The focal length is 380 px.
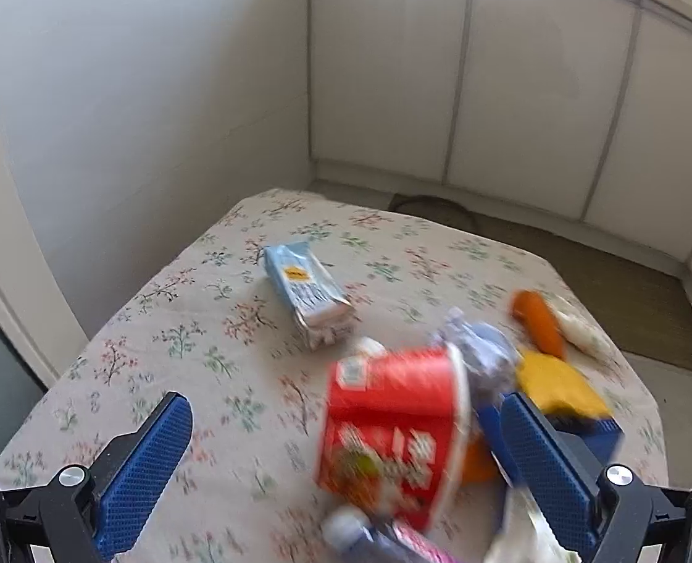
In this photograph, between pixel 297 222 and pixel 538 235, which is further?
pixel 538 235

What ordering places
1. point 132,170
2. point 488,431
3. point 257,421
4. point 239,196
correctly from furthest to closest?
1. point 239,196
2. point 132,170
3. point 257,421
4. point 488,431

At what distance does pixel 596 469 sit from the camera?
64 millimetres

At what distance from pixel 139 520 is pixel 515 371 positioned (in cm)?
29.8

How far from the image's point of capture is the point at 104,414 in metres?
0.278

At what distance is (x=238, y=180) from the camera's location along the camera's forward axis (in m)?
0.780

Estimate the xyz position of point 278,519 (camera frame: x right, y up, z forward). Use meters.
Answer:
(-0.048, -0.169, 0.230)

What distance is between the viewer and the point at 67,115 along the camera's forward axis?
0.349 m

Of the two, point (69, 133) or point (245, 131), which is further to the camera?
point (245, 131)

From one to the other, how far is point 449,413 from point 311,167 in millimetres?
998

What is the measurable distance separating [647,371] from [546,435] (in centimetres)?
84.5

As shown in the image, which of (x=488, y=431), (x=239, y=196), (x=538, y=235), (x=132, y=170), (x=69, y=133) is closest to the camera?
(x=488, y=431)

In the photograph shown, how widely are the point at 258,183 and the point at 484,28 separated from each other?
0.650 meters

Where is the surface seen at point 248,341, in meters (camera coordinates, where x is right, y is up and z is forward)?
(-0.094, -0.057, 0.354)

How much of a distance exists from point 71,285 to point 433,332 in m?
0.478

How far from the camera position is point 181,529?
0.215 meters

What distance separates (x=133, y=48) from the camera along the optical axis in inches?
15.96

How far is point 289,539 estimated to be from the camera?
219 mm

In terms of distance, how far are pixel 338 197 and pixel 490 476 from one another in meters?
0.950

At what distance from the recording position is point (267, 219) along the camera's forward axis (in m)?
0.510

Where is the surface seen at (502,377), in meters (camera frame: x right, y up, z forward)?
(0.129, -0.078, 0.287)

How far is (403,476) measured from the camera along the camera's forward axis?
0.669 ft

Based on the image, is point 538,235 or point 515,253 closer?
point 515,253
